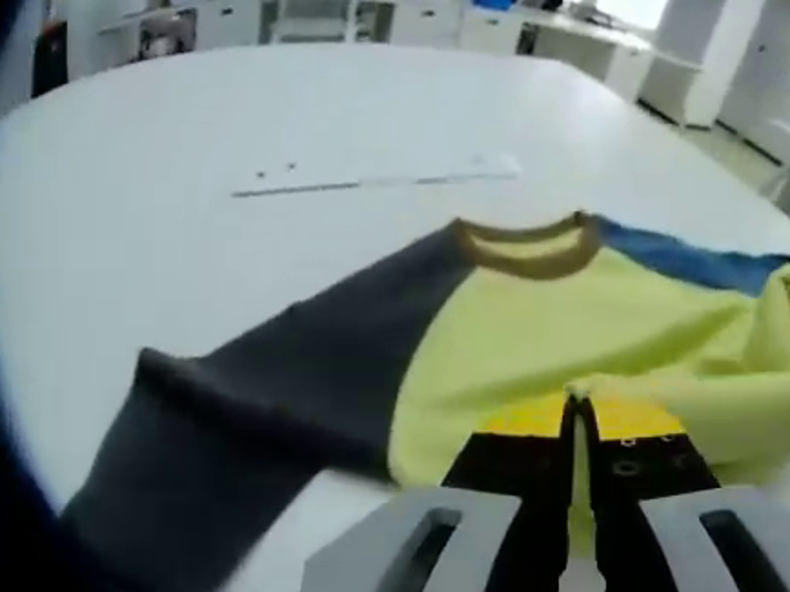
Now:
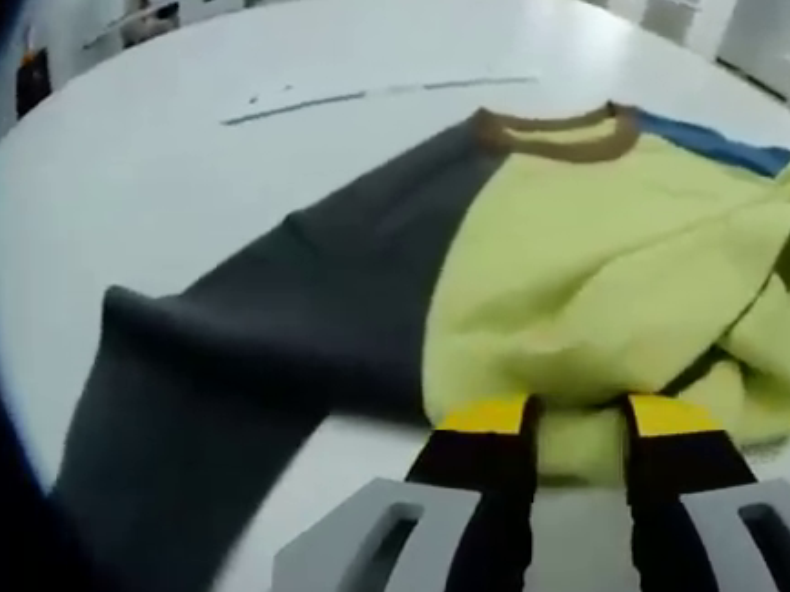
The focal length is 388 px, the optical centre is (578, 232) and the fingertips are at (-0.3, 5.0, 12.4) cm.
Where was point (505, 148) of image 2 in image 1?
[472, 261]
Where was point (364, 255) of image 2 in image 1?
[352, 351]
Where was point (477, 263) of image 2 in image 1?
[439, 368]
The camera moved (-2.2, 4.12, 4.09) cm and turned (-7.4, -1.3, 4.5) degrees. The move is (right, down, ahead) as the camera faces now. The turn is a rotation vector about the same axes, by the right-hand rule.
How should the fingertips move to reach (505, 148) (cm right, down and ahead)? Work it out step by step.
Same point in image 1: (472, 261)
Lens distortion: small
Without the rotation = (472, 261) rotated by (7.4, 1.3, -4.5) degrees = (482, 219)
Shift in y = 219 - 148 = 71 px
Pixels from centre = 219 - 232 = -13 px
Depth = (focal length * move down - pixels from centre * move ahead) / shift = (388 * 4.12 - (-13) * 4.09) / 71 = (1598.56 - (-53.17)) / 71 = 1651.73 / 71 = 23.3 cm
Right of the camera: about -4.5 cm
Down from the camera: about -5.2 cm
From the fingertips = (right, down, depth) - fingertips = (-4.5, -5.2, 23.3) - (-0.3, 5.0, 12.4) = (-4.2, -10.2, 10.9) cm
Between the fingers? no
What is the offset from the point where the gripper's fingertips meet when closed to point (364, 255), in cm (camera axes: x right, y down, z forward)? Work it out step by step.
Same point in image 1: (352, 351)
Lens distortion: too large to triangulate
Depth: about 14.6 cm
Right of the camera: about -9.0 cm
Down from the camera: about 1.0 cm
From the fingertips = (right, down, depth) - fingertips = (-9.0, 1.0, 14.6) - (-0.3, 5.0, 12.4) = (-8.7, -4.0, 2.2) cm
Between the fingers? no
